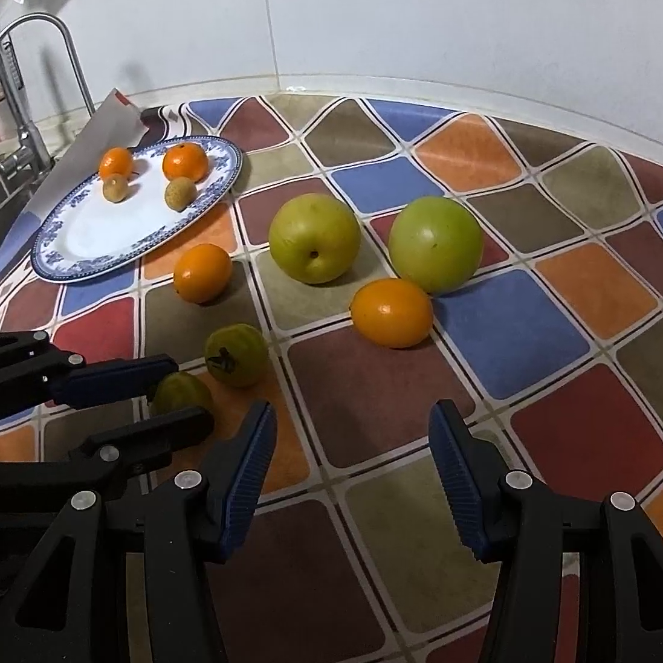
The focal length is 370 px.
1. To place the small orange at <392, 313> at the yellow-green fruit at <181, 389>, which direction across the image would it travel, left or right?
left
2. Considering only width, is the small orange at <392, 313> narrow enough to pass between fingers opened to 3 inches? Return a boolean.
true
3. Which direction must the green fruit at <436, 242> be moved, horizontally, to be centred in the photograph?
left
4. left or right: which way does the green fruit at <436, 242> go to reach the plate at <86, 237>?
left
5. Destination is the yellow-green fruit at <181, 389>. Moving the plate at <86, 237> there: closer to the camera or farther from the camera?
closer
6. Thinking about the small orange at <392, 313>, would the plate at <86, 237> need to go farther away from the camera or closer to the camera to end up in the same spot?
closer
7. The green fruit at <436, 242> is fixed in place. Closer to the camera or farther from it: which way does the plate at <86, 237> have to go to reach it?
closer
